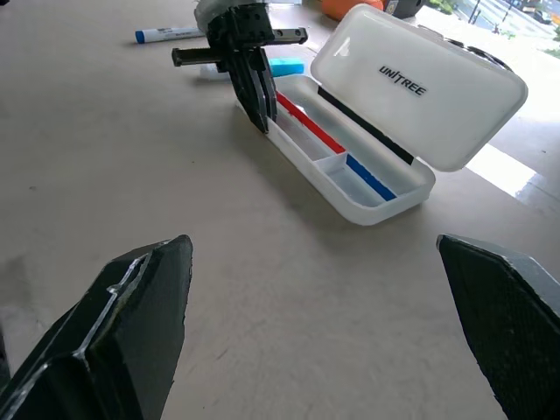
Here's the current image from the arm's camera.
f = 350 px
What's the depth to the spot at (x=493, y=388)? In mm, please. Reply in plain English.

The distance from the camera to the spot at (x=493, y=388) comes out to 76 millimetres.

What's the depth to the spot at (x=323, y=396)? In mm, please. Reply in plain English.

The distance from the camera to the spot at (x=323, y=396) comes out to 164 millimetres.

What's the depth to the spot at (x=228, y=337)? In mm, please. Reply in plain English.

The distance from the camera to the spot at (x=228, y=337) comes out to 179 millimetres.

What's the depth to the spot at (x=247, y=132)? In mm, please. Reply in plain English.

The distance from the camera to the spot at (x=247, y=132) comes out to 302 millimetres.

